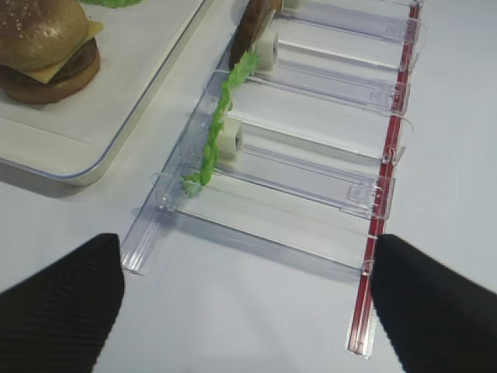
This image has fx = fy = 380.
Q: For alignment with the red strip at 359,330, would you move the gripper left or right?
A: Right, judging by the image.
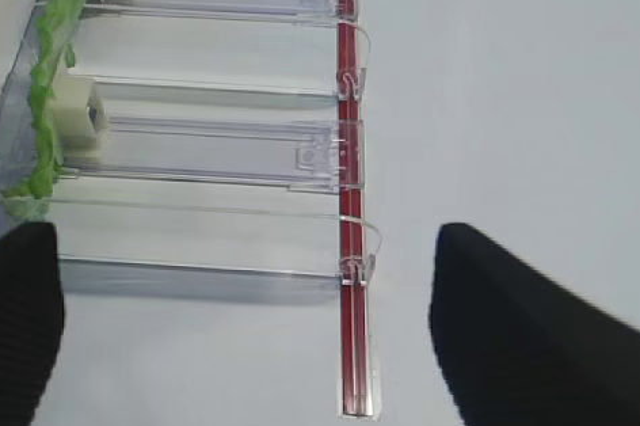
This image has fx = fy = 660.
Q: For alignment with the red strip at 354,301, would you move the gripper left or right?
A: Right, judging by the image.
